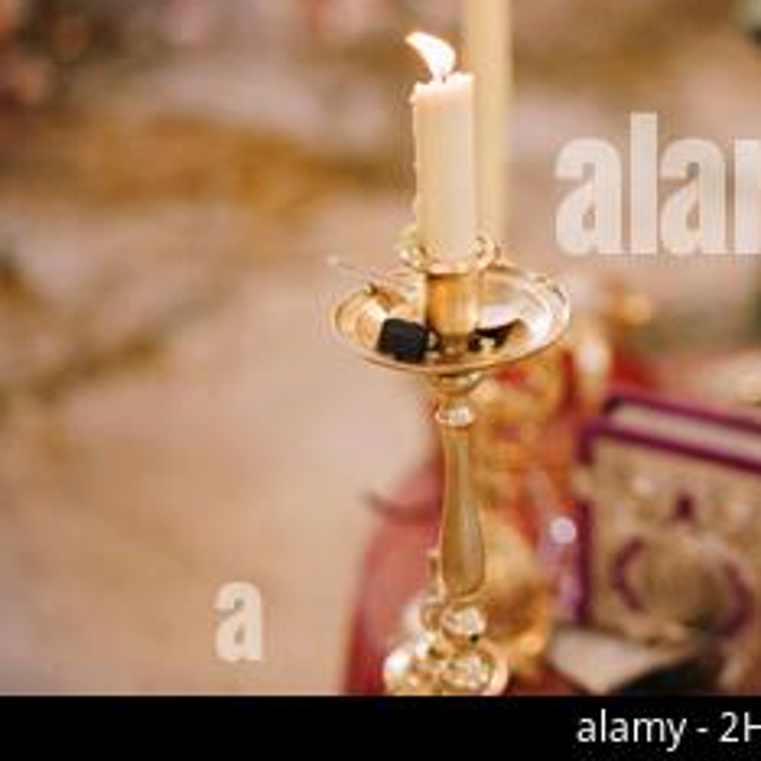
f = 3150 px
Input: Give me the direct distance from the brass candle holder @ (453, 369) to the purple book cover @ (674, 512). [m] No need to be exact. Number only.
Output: 0.3
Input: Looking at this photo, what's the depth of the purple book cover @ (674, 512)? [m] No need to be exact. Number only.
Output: 1.5
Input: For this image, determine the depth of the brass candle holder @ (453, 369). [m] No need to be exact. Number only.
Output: 1.2
